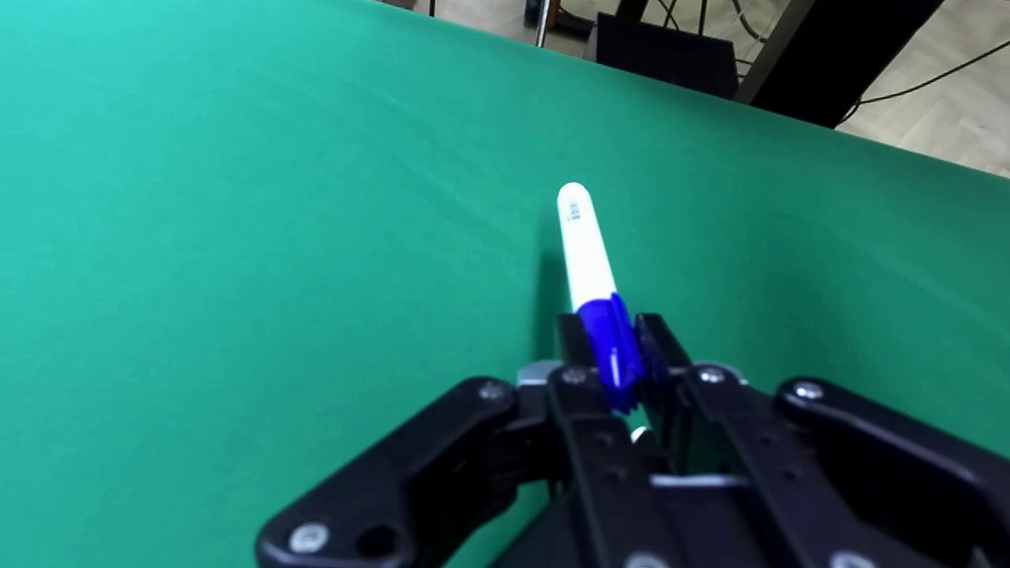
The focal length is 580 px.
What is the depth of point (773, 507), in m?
0.081
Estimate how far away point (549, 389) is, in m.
0.124
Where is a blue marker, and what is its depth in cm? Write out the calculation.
Location: (597, 304)
Edges: (572, 305), (616, 291)
Size in the image = √((616 - 572)² + (305 - 291)²) = 46 px
Physical size ≈ 1.4 cm
Distance = focal length × physical size / size in the image = 580 × 1.4 / 46 = 17.7 cm
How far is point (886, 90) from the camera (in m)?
1.863
